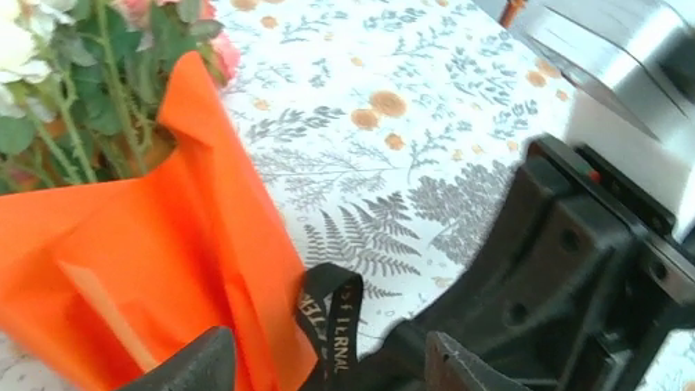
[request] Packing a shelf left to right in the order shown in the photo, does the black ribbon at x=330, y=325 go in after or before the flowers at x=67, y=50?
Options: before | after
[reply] after
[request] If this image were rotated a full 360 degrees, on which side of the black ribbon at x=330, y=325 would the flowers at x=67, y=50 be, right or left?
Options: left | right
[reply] left
